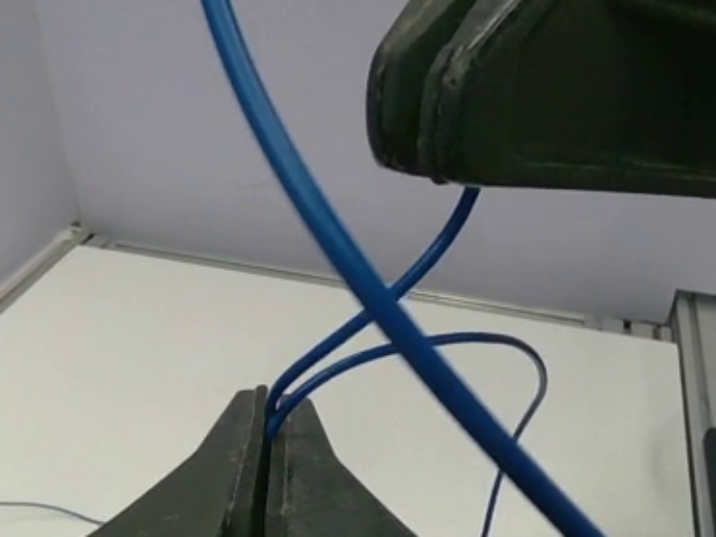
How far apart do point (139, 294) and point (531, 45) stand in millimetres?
802

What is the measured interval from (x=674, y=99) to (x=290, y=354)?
65.7 centimetres

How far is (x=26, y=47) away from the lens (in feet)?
2.796

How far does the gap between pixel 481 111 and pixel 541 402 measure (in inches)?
25.95

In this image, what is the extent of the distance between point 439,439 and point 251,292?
29.5cm

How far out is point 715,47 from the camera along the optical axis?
4.78 inches

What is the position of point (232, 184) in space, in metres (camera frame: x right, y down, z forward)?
(-0.152, -0.100, 0.913)

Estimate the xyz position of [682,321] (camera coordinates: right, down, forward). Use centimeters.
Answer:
(33.9, 5.7, 81.3)

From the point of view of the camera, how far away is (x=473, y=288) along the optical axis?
2.929 feet

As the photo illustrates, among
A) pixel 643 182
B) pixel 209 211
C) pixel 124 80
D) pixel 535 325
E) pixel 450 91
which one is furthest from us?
pixel 209 211

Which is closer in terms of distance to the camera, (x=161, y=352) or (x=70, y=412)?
(x=70, y=412)

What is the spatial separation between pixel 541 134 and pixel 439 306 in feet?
2.460

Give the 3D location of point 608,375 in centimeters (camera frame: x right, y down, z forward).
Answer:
(24.2, 10.5, 74.2)

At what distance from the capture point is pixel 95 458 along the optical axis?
2.057 feet

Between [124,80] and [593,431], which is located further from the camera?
[124,80]

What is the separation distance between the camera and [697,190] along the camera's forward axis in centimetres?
11.7

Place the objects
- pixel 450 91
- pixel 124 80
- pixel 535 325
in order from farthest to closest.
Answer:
pixel 124 80
pixel 535 325
pixel 450 91

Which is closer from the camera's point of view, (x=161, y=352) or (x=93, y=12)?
(x=161, y=352)

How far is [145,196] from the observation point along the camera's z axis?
956 mm

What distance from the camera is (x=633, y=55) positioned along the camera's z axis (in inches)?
4.23

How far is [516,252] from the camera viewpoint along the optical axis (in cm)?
85.9

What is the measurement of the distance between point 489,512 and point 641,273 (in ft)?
1.217

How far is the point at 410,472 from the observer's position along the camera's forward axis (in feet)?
2.059
